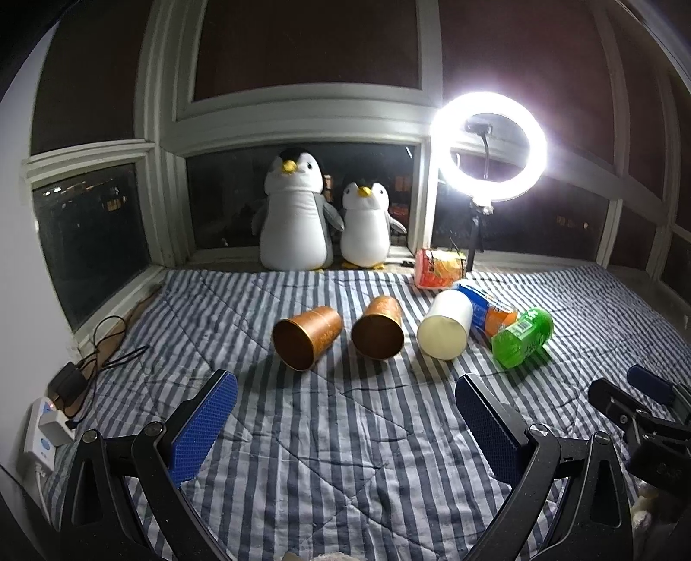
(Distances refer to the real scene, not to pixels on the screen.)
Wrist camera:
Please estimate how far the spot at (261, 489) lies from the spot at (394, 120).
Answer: around 700 mm
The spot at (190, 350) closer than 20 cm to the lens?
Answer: no
